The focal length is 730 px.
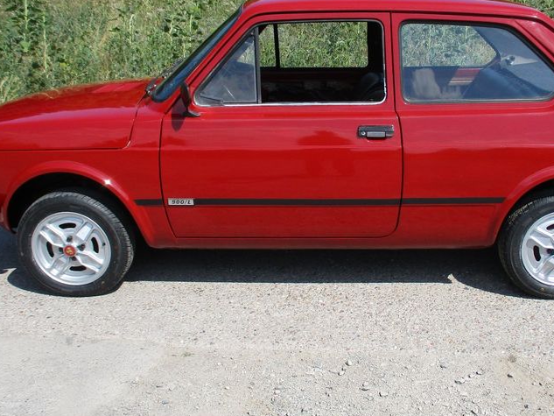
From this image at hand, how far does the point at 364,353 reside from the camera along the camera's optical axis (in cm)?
393

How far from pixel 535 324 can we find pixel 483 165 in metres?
0.97

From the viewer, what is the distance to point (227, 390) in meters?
3.64

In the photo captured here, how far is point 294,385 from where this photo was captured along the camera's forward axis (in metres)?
3.65

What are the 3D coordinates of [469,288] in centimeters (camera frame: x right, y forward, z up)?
(124, 468, -52)

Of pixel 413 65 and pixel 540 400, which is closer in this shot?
pixel 540 400

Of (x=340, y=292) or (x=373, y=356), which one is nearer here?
(x=373, y=356)

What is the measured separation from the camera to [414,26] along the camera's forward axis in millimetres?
4339

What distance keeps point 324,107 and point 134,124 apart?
1136mm

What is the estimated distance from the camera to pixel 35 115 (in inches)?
182

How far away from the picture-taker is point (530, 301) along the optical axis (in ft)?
14.7

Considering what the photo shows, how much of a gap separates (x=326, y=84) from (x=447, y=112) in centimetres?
136

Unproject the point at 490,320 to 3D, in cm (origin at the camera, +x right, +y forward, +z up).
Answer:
(125, 425, -66)

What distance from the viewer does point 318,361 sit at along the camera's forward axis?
3872mm

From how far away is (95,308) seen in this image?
4568 mm

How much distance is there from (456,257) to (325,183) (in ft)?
4.69

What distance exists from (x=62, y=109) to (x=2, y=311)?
1275mm

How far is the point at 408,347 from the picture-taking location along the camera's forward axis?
398 cm

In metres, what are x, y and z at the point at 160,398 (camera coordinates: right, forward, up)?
(-0.55, 3.59, -0.91)

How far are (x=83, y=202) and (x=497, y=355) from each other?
8.38ft

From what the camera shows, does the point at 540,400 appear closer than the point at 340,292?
Yes
